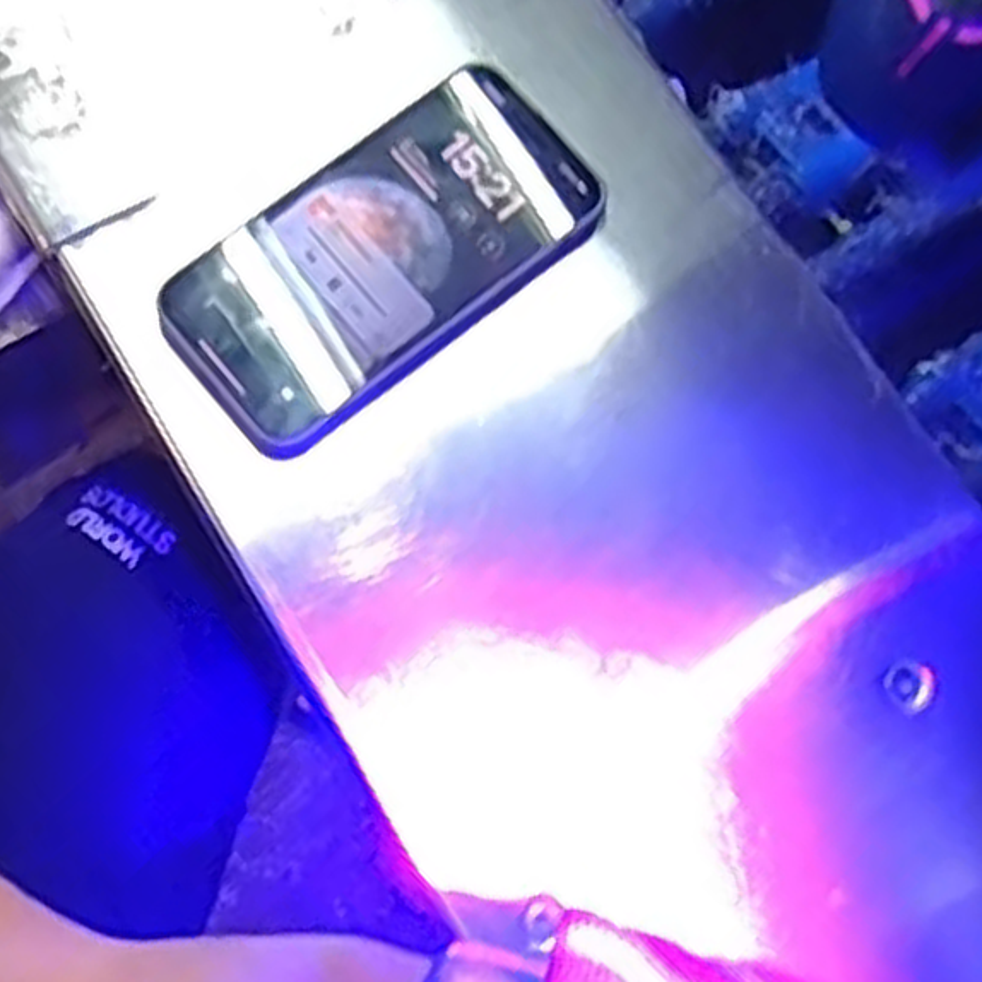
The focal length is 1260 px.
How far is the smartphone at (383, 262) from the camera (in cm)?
46.6
